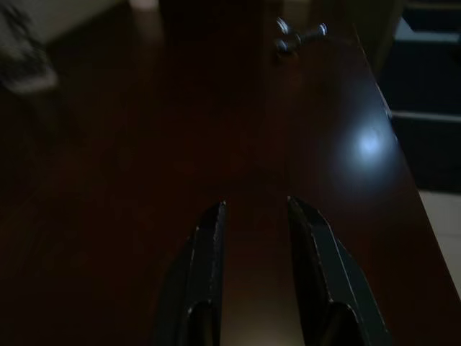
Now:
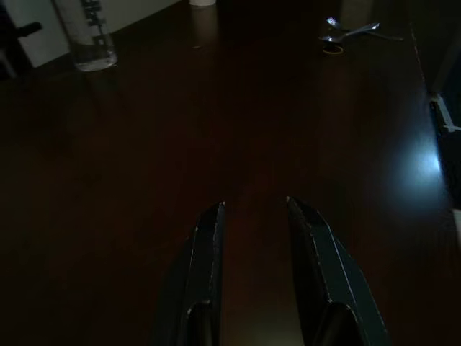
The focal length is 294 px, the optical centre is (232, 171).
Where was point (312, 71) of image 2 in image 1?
[271, 79]
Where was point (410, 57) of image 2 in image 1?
[360, 60]
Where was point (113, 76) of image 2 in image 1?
[54, 95]
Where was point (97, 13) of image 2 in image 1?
[26, 25]
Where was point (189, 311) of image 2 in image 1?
on the gripper
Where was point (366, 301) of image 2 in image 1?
on the gripper
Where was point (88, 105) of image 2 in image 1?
[29, 134]
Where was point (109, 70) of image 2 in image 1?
[49, 88]
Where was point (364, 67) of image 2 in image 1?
[321, 72]
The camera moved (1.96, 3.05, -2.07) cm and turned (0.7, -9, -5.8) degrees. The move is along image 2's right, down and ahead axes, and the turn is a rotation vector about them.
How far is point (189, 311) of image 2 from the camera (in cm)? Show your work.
Same point in image 1: it moves with the camera, so can't triangulate
Depth by eye ≈ 6.2 cm
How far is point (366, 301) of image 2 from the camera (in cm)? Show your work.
Same point in image 1: it moves with the camera, so can't triangulate
Depth by eye ≈ 6.5 cm
